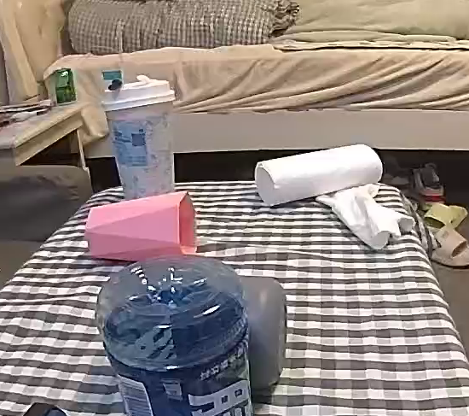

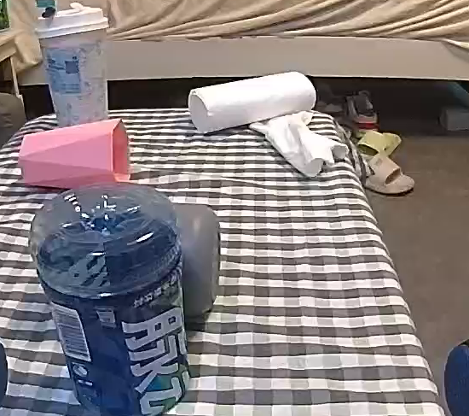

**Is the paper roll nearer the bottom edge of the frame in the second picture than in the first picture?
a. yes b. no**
b. no

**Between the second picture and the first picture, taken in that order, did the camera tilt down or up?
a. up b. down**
a. up

